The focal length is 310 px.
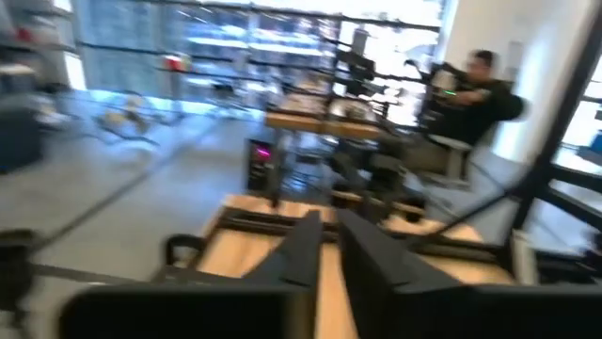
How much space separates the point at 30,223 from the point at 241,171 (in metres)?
1.833

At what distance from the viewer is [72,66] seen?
15.171 ft

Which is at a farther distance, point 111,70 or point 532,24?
point 111,70

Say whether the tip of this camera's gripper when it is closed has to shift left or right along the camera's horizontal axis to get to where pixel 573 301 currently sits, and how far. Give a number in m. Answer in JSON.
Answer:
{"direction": "right", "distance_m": 0.021}

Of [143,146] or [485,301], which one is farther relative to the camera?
[143,146]

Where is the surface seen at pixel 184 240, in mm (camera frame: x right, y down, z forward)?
(-276, 157, 710)

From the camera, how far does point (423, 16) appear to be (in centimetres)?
357.2

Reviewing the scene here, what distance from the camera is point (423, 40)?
3.573 meters

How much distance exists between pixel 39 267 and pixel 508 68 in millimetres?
4663

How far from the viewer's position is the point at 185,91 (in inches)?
191.79

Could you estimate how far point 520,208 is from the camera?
0.720 meters

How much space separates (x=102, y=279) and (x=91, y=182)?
1.485 m

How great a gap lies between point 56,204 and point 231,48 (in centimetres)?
306.2

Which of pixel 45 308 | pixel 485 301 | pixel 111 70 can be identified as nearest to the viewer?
pixel 485 301

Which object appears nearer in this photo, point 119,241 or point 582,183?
point 582,183

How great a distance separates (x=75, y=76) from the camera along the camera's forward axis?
15.405 ft

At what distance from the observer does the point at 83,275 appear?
5.971ft

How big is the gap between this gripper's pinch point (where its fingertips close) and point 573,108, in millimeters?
769

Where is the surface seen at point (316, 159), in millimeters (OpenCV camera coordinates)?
(142, -145, 3245)

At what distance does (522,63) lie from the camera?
11.246 feet

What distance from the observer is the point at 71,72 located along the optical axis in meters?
4.638

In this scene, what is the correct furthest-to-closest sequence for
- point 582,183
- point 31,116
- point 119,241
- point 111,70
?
point 111,70, point 31,116, point 119,241, point 582,183

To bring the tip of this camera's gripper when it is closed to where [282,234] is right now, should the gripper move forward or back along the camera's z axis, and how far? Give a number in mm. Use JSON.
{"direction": "forward", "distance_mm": 708}

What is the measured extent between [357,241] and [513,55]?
14.165 ft

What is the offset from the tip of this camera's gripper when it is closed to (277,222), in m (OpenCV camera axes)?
(-0.083, 0.119, 0.743)

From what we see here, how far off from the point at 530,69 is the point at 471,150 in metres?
2.019

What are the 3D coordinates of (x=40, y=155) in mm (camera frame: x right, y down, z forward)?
(-2836, -189, 3257)
